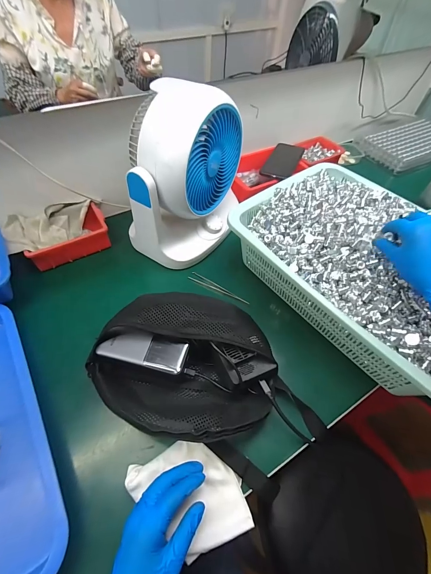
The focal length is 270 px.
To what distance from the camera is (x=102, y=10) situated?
912 millimetres

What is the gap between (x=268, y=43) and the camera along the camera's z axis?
7.166 ft

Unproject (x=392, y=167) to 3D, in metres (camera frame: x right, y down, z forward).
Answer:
(0.520, -0.351, 0.783)

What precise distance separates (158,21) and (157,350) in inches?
79.15

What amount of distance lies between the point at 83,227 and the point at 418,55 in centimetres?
109.7

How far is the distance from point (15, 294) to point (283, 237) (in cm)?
49.8

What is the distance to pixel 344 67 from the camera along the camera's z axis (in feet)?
2.333

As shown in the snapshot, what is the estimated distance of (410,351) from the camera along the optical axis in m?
0.342

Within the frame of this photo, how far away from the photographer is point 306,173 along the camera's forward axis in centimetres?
55.6

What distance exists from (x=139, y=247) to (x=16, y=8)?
96.4cm

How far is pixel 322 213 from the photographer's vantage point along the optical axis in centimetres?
45.3

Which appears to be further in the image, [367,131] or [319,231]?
[367,131]

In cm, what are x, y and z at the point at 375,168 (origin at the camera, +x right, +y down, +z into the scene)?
(48.3, -35.8, 80.7)

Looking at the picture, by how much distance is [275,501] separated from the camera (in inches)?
20.00

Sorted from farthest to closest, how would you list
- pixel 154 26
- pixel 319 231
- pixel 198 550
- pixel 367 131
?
pixel 154 26 > pixel 367 131 > pixel 319 231 > pixel 198 550

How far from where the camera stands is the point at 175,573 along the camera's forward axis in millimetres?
258

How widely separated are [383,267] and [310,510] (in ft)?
1.531

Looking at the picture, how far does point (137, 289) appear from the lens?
0.595 metres

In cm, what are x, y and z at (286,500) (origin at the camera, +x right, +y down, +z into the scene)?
(13.4, 40.4, 50.5)

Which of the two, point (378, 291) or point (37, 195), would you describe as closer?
point (378, 291)

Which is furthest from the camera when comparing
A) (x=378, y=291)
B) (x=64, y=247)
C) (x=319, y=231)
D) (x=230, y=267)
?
(x=230, y=267)

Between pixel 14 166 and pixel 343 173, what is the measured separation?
0.629 m

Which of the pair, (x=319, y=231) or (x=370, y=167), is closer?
(x=319, y=231)
